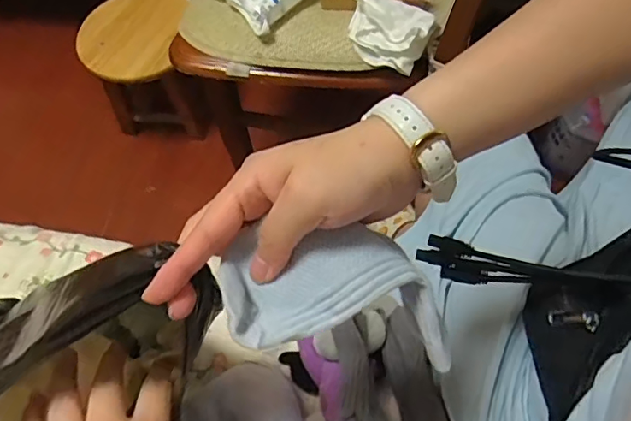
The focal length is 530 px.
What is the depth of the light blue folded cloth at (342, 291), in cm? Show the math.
Edge pixels: (216, 277), (435, 303)
Actual size ~ 11.2 cm
Apparent size = sqrt((435 - 216)**2 + (303 - 277)**2) = 221 px
Depth = focal length * actual size / apparent size = 530 * 11.2 / 221 = 26.9 cm
